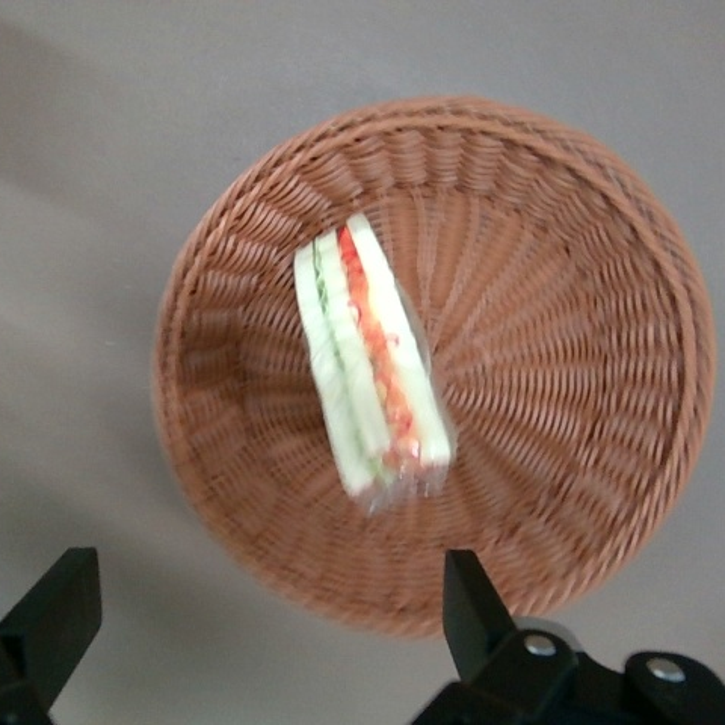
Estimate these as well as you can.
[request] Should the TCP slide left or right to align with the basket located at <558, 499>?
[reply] Right, as far as I can tell.
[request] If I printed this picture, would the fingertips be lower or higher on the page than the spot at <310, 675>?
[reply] In the picture, the fingertips appear higher than the spot at <310, 675>.
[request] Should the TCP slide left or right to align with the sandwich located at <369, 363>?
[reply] Right, as far as I can tell.
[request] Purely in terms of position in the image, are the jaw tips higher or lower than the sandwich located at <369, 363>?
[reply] In the image, the jaw tips appear lower than the sandwich located at <369, 363>.
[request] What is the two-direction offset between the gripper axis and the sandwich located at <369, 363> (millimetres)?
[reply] It's 35 millimetres right and 38 millimetres up.
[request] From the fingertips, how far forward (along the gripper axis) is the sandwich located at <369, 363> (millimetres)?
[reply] 111 millimetres.
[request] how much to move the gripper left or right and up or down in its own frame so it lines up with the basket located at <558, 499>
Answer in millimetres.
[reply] It's 154 millimetres right and 54 millimetres down.
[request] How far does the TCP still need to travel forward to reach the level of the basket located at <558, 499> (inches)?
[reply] About 6.9 inches along the axis.
